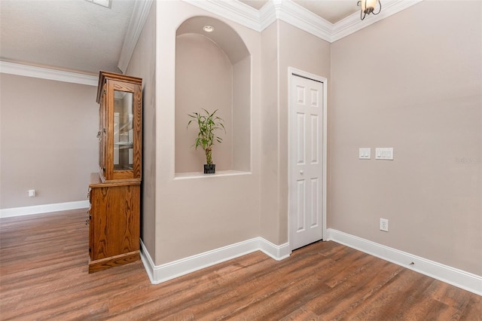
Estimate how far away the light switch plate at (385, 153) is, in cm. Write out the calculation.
Edge pixels: (375, 153), (393, 153)
True size ≈ 20.1 cm
Size in pixels = 393 - 375 = 18 px
Focal length ≈ 220 px
Depth = focal length · true size / size in pixels = 220 · 20.1 / 18 = 245.7 cm
